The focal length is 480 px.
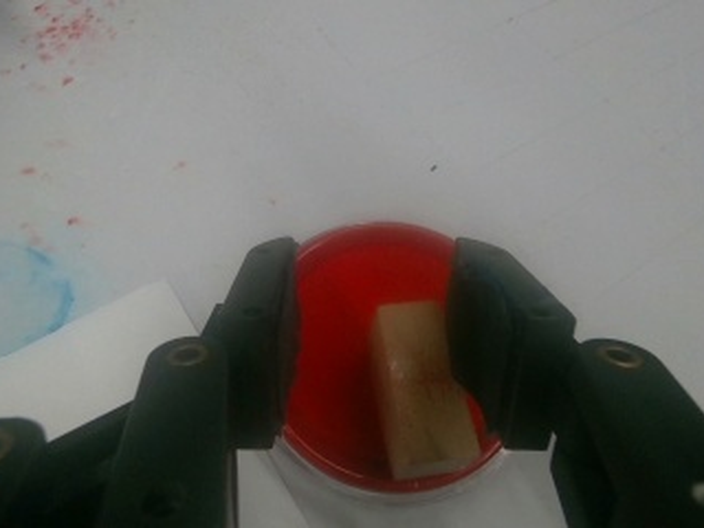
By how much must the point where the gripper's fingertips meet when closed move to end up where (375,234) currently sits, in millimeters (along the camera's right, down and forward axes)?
(2, -16, 35)

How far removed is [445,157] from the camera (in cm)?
18.3

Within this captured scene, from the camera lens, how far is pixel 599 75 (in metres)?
0.21

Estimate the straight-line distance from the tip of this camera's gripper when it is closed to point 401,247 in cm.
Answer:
3.8

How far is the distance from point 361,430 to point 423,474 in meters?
0.02

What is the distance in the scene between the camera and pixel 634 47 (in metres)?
0.22

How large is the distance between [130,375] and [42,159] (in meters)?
0.09

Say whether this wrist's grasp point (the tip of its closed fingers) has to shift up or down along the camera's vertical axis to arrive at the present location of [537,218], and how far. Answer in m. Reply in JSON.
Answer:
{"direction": "up", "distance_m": 0.023}

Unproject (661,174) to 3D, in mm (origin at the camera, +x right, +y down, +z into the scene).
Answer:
(119, -34, 188)

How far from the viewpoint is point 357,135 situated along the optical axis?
185mm

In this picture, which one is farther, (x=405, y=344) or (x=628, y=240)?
(x=628, y=240)

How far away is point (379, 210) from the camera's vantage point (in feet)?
0.56

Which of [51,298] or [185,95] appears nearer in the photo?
[51,298]

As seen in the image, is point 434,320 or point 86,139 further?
point 86,139

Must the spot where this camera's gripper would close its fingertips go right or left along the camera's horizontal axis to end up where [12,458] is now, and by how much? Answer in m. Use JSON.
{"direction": "left", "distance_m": 0.044}

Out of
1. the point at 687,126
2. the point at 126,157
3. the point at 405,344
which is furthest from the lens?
the point at 687,126

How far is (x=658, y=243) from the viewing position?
173 mm

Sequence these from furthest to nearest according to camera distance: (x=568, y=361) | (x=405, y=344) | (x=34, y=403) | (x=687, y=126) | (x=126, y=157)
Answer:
(x=687, y=126) > (x=126, y=157) > (x=34, y=403) > (x=405, y=344) > (x=568, y=361)

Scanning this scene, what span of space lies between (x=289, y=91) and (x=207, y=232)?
72 millimetres

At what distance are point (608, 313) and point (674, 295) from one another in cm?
2.6

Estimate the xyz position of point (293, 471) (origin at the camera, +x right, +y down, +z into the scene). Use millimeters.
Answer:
(-16, 56, 128)

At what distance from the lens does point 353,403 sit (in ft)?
0.41

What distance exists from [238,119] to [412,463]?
0.14 m

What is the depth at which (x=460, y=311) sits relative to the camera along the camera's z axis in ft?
0.30

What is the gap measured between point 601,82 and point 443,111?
0.245 ft

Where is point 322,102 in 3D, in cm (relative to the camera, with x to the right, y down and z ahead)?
(-1.2, -6.5, 19.2)

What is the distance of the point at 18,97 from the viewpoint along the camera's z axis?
181mm
